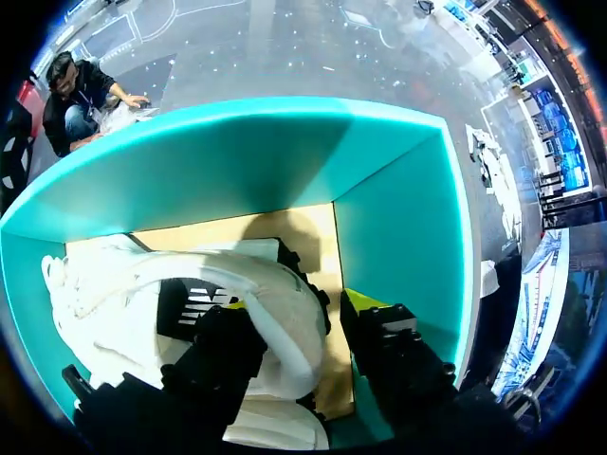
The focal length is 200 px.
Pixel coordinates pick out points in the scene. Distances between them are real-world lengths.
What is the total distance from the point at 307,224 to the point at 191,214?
10.1 cm

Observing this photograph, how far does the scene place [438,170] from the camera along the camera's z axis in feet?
0.221

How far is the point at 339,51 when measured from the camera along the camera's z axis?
22.6cm

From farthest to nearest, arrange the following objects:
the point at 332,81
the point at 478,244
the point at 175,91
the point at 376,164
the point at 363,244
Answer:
1. the point at 478,244
2. the point at 332,81
3. the point at 175,91
4. the point at 363,244
5. the point at 376,164

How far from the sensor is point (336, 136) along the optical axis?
2.51 inches

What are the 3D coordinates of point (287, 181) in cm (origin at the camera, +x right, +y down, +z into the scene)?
(-1.1, -1.9, 10.4)

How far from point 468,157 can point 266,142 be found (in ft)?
1.258

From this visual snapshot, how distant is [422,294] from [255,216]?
0.466ft

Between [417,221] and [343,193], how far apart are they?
0.272 ft

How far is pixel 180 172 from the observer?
65mm

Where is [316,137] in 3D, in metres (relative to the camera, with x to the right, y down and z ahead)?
(0.003, -0.027, 0.063)

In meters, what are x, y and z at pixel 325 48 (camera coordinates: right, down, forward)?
(0.027, -0.253, 0.221)

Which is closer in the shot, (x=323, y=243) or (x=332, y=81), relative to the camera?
(x=323, y=243)

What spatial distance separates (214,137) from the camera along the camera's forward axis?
2.00 inches

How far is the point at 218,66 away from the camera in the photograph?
0.594 feet

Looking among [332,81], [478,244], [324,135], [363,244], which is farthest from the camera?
[478,244]

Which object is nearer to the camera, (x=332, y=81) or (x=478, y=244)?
(x=332, y=81)

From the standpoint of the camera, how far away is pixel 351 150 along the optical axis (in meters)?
0.078

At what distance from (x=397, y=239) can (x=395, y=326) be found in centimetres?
4.9

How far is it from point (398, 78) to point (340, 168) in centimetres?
28.7

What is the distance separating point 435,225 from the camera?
2.87 inches

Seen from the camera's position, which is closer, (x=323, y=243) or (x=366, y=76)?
(x=323, y=243)

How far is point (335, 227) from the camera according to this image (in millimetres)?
191
